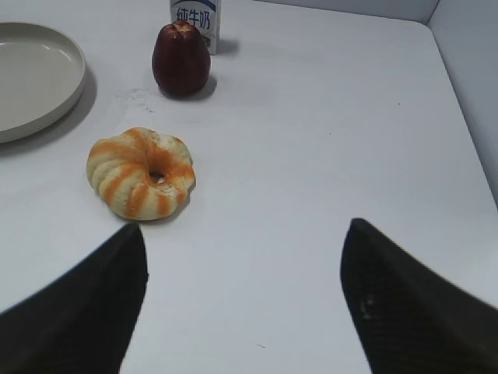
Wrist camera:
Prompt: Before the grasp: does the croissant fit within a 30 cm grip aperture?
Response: Yes

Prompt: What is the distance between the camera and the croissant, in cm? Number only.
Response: 37.5

